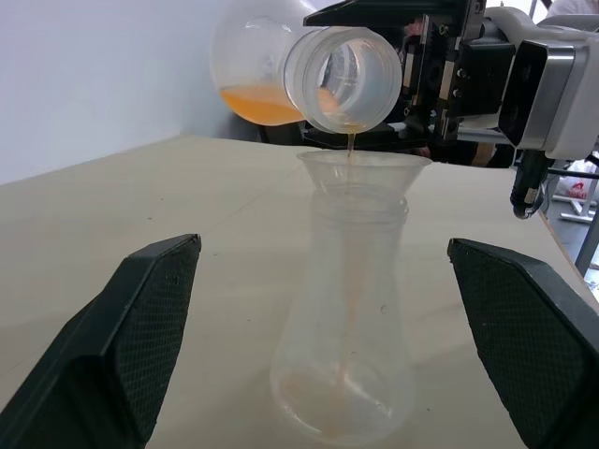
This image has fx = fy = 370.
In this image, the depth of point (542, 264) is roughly 7.4 centimeters.
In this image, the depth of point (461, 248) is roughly 9.5 centimeters.
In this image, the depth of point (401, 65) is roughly 19.6 centimeters.
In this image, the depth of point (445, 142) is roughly 19.0 centimeters.
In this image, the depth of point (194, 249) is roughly 10.0 centimeters.
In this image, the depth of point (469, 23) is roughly 16.8 centimeters.
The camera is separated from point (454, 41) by 17.2 centimeters.
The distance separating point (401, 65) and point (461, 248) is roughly 13.7 centimeters.
